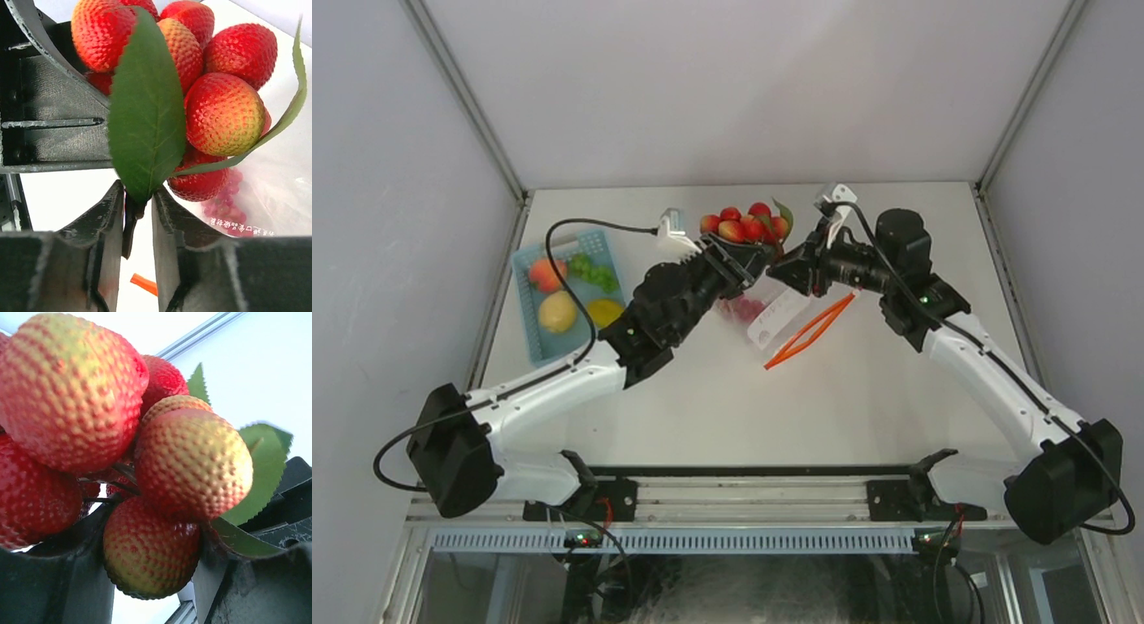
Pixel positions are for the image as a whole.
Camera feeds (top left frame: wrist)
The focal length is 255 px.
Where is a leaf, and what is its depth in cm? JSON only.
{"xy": [149, 110], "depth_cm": 9.9}
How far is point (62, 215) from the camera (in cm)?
49.1
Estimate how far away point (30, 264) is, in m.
0.031
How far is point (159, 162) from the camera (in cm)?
10.9
